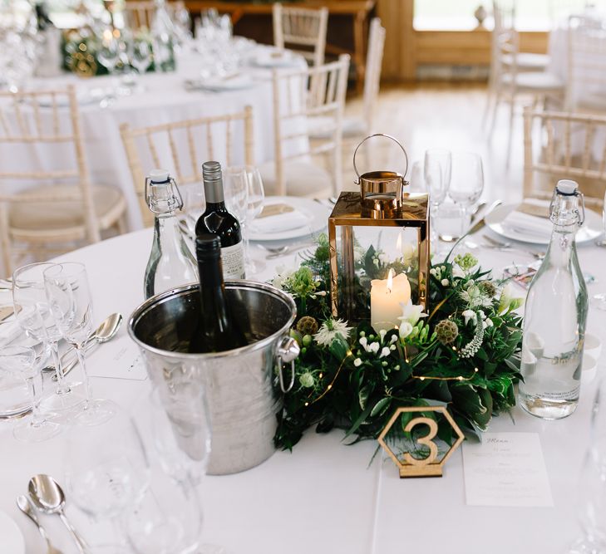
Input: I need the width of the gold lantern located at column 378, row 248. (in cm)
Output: approx. 14 centimeters
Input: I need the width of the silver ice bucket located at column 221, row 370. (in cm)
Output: approx. 24 centimeters
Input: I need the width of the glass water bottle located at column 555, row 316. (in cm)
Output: approx. 8 centimeters
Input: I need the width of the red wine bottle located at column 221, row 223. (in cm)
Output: approx. 7 centimeters
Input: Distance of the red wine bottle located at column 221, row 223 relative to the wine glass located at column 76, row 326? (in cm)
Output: approx. 29 centimeters
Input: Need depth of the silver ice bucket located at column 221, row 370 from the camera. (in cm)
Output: approx. 127 centimeters
